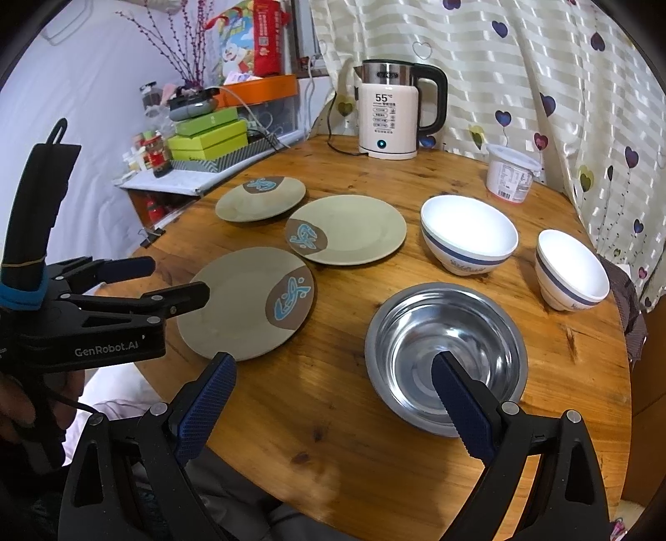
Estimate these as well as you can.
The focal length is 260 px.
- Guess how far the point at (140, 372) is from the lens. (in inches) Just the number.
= 8.0
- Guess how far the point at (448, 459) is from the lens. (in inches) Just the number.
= 5.5
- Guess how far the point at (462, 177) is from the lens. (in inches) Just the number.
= 18.1
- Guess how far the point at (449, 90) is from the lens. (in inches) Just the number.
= 18.4
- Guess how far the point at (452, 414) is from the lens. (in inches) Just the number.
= 3.2
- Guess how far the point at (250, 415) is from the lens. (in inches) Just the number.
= 7.0
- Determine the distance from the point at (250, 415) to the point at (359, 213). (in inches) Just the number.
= 10.9
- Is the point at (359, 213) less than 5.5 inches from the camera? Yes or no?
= No.
